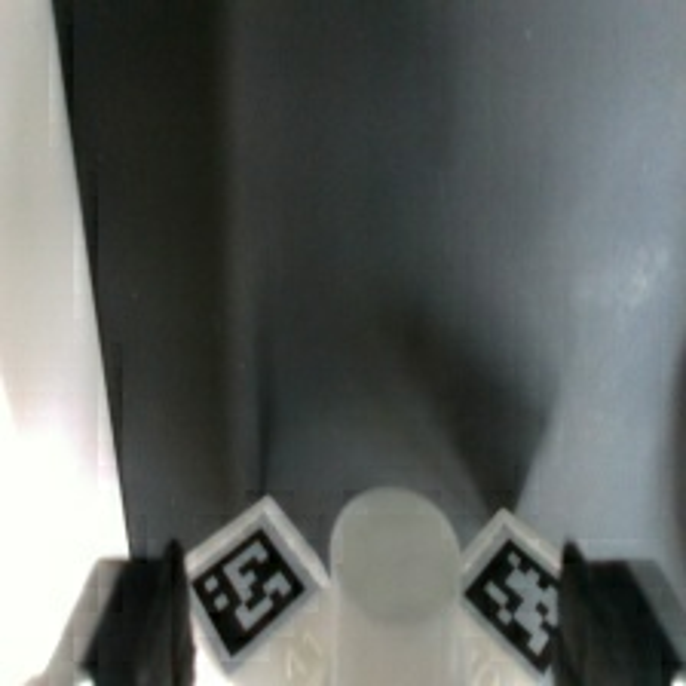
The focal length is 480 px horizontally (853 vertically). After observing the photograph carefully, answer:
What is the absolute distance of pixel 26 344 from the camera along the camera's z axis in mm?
92

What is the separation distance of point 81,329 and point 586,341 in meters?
0.116

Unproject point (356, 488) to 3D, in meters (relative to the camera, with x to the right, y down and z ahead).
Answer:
(0.002, 0.023, 0.133)

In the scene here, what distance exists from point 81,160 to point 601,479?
132mm

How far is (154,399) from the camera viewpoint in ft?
0.413

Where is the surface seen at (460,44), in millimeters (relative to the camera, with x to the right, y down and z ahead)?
(21, -31, 90)

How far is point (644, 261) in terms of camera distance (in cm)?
10.4

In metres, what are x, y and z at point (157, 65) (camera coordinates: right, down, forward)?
(-0.037, -0.030, 0.095)

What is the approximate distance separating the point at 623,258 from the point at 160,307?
104 millimetres

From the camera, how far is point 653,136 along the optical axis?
3.71 inches

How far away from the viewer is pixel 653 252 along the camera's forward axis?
0.338ft

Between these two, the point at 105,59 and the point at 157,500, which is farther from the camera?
the point at 157,500

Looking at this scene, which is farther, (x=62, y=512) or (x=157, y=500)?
(x=157, y=500)

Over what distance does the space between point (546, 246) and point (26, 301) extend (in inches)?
4.11

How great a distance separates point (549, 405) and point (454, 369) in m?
0.024

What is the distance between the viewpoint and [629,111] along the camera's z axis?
9.3cm

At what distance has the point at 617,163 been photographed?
0.097m

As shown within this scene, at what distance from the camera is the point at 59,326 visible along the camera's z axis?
10.2cm

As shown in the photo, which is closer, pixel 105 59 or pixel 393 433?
pixel 105 59

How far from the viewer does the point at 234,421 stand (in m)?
0.127
